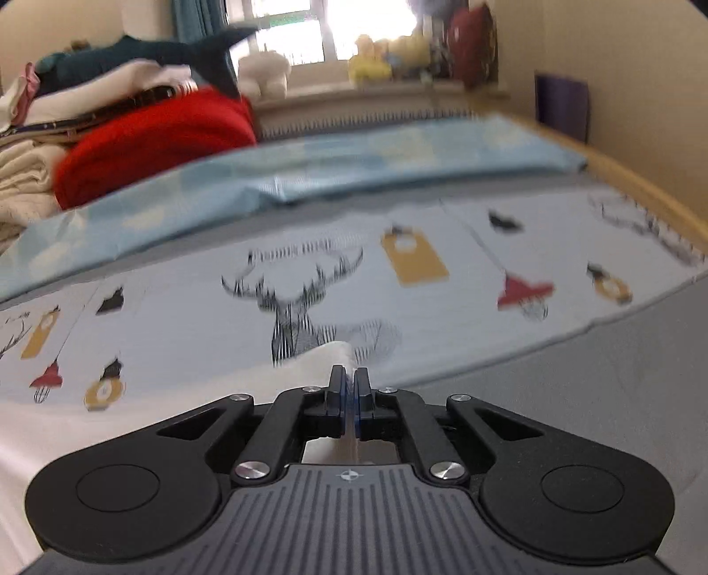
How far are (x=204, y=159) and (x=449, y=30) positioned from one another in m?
1.213

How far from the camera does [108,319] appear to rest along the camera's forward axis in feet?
1.271

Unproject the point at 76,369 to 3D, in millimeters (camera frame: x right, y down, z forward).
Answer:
(-355, 93, 313)

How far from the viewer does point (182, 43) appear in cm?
63.9

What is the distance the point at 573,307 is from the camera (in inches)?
11.99

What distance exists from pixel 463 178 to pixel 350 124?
66.0cm

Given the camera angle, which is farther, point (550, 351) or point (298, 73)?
point (298, 73)

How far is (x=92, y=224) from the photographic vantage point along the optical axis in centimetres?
62.8

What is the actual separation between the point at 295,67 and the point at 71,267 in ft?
5.758

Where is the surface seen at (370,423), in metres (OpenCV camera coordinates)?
(0.006, 0.037, 0.093)

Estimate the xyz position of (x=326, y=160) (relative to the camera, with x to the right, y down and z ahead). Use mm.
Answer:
(-52, -300, 682)

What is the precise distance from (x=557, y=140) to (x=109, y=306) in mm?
1070

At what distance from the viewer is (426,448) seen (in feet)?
0.215

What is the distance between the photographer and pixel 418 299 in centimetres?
34.6

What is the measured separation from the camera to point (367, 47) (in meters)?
1.102

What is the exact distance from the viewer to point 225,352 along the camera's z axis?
31.9 centimetres

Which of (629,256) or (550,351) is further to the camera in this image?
(629,256)

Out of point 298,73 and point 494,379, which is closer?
point 494,379

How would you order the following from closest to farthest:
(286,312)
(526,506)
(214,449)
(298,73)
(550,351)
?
(526,506) → (214,449) → (550,351) → (286,312) → (298,73)

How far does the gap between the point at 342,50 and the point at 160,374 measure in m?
2.117

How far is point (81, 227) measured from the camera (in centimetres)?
62.3

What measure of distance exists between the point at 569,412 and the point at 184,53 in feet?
3.595

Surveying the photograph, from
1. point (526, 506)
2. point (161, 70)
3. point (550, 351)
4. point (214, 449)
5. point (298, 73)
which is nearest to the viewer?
point (526, 506)
